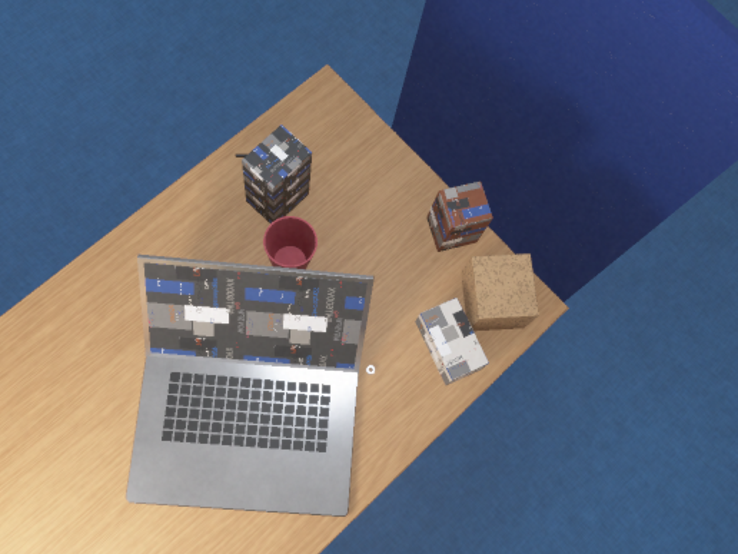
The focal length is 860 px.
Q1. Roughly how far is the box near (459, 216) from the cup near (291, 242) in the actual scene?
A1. ~0.30 m

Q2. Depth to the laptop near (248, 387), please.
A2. ~1.41 m

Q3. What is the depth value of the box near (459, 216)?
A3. ~1.41 m

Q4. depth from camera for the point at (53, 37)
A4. ~2.52 m

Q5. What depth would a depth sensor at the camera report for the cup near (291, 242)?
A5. ~1.49 m

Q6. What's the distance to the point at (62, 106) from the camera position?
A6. ~2.46 m

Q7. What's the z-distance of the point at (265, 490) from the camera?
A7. ~1.37 m

